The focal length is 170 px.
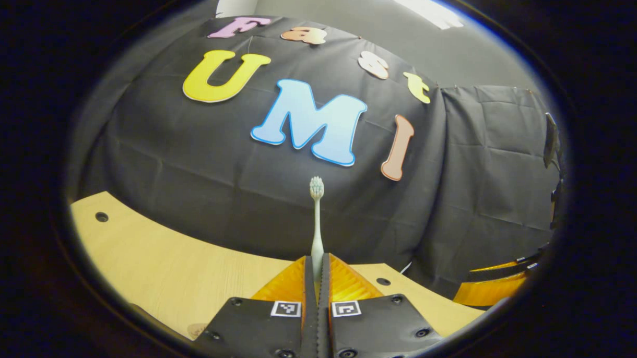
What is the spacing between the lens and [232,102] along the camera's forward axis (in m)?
0.499

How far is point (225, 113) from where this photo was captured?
1.623 ft

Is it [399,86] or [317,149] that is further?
[399,86]

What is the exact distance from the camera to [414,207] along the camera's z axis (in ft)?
2.599

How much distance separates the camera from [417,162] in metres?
0.783

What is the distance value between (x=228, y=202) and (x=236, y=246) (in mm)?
193

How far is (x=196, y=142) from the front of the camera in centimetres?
46.1

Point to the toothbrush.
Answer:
(316, 218)

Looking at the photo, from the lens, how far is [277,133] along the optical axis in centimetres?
56.8

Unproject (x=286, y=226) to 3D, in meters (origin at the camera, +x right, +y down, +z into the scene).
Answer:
(-0.119, 0.199, 0.591)

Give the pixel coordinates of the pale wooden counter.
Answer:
(154, 264)

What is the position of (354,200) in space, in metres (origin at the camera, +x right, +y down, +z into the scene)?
(0.149, 0.102, 0.681)

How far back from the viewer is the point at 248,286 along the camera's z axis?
286 millimetres

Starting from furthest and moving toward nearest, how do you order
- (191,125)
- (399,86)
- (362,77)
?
1. (399,86)
2. (362,77)
3. (191,125)

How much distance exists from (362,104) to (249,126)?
19.88 inches

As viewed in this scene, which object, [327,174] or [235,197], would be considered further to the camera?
[327,174]

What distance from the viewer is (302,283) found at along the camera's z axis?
81 millimetres

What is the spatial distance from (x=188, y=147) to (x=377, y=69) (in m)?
1.035

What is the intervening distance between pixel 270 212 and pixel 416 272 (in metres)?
0.885
